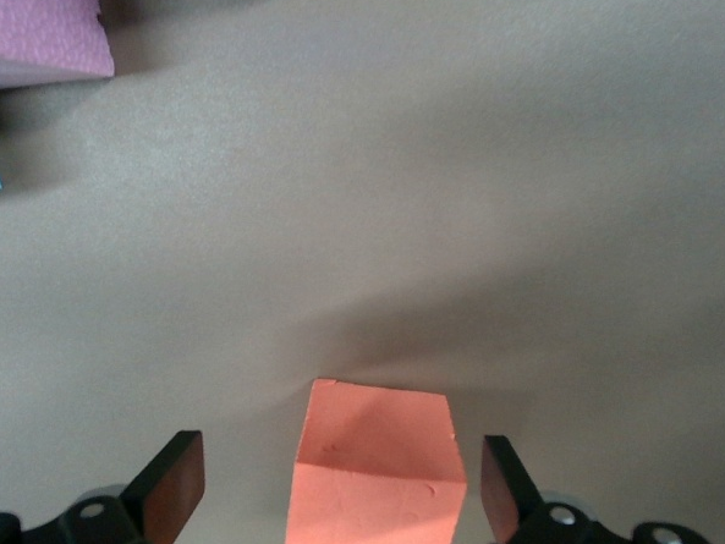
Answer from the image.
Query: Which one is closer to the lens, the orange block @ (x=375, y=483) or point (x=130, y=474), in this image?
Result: The orange block @ (x=375, y=483) is closest.
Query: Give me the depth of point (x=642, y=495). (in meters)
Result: Maybe 0.232 meters.
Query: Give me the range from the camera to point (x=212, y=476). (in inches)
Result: The depth is 9.4 inches.
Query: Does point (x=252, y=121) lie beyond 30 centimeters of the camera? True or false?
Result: False
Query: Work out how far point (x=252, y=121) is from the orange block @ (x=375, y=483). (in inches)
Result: Somewhere around 5.7 inches.
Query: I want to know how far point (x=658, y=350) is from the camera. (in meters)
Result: Estimated at 0.209 meters.
